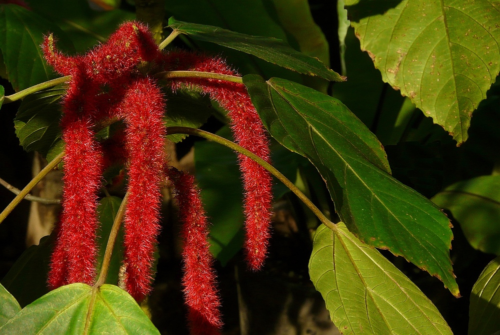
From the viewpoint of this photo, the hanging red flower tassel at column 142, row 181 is 0.495 meters away.
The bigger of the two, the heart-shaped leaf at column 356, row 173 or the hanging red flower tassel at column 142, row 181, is the heart-shaped leaf.
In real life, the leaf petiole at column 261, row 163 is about 0.168 meters long.
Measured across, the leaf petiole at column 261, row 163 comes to 0.005 meters.
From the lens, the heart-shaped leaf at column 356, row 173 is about 0.525 meters away.
